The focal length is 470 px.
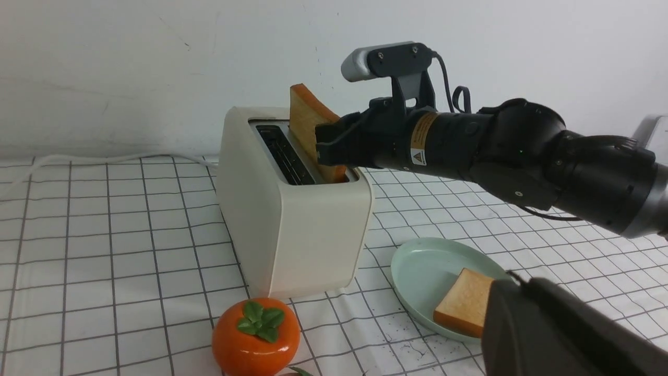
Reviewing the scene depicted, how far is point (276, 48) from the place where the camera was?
0.738 meters

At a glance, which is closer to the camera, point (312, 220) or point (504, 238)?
point (312, 220)

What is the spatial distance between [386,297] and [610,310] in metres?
0.343

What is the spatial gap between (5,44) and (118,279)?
33.6 cm

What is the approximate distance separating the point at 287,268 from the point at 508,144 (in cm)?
27.5

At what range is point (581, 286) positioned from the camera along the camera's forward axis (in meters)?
0.723

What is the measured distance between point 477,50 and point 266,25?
1.347ft

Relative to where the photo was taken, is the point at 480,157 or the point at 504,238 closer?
the point at 480,157

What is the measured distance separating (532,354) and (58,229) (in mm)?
640

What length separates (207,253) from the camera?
617 mm

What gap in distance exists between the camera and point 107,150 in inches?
29.13

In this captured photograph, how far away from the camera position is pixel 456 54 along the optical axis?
34.41 inches

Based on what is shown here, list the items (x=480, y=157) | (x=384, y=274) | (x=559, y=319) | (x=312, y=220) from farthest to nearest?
(x=384, y=274), (x=312, y=220), (x=480, y=157), (x=559, y=319)

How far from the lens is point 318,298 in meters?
0.589

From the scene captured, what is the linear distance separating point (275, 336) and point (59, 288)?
258 millimetres

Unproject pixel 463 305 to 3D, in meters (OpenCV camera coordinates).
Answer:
(0.159, 0.140, 0.595)

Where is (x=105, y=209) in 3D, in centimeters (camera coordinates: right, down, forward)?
(-31.6, 2.1, 64.5)

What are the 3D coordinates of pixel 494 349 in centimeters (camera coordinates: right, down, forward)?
(3.6, 3.5, 10.7)

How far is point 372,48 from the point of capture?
1.346 ft

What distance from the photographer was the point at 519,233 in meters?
0.819

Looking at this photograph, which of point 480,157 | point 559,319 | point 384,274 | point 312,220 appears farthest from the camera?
point 384,274

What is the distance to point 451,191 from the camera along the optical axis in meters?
0.895
